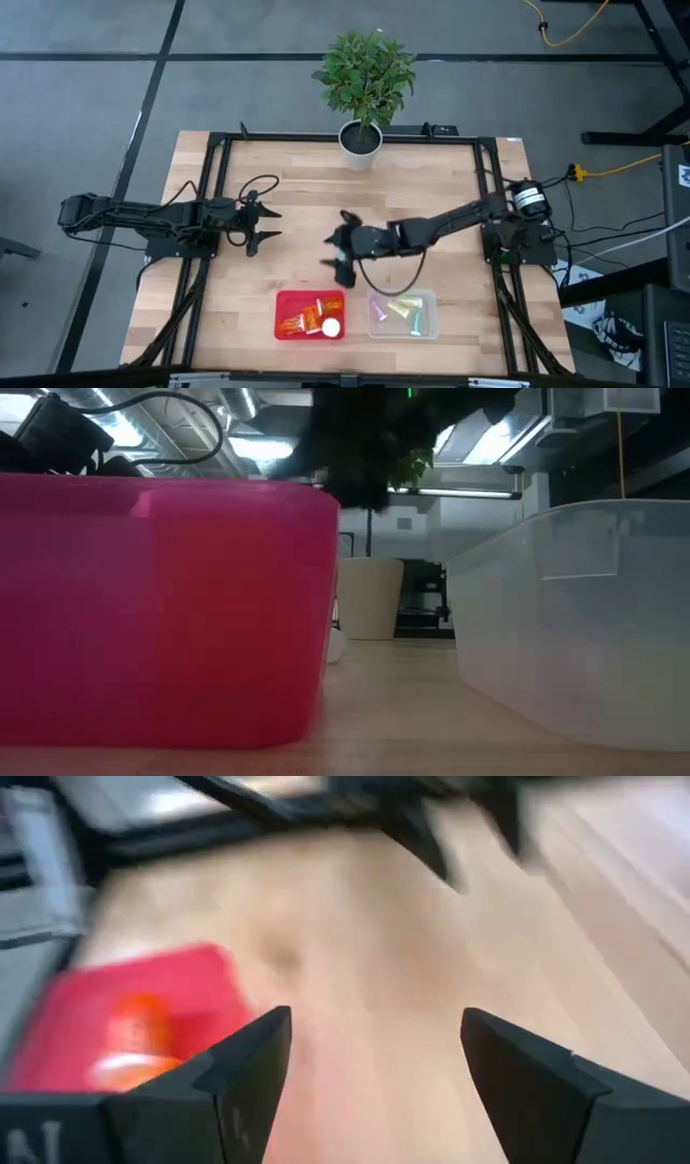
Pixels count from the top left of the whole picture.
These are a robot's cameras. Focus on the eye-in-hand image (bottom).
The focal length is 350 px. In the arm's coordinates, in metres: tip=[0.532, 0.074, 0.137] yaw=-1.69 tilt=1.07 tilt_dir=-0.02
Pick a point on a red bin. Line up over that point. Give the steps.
Red bin: pixel (129, 1024)
Going straight down, the gripper lands at: (400, 1143)
Gap right in the image ≈ -0.189 m
Gap up in the image ≈ 0.075 m
Image right, in the arm's axes = (cos(yaw), sin(yaw)) = (cos(-1.69), sin(-1.69)) = (-0.119, -0.993)
Image up, in the arm's axes = (-sin(yaw), cos(yaw)) = (0.993, -0.119)
Move = gap right × image right + gap up × image up = -0.189 × (-0.119, -0.993) + 0.075 × (0.993, -0.119) = (0.097, 0.179) m
New position = tip + move = (0.532, 0.074) + (0.097, 0.179) = (0.629, 0.253) m
Length of the move = √(0.097² + 0.179²) = 0.204 m
Lined up to begin with (within 0.02 m)? 0.204 ≥ 0.02, so no
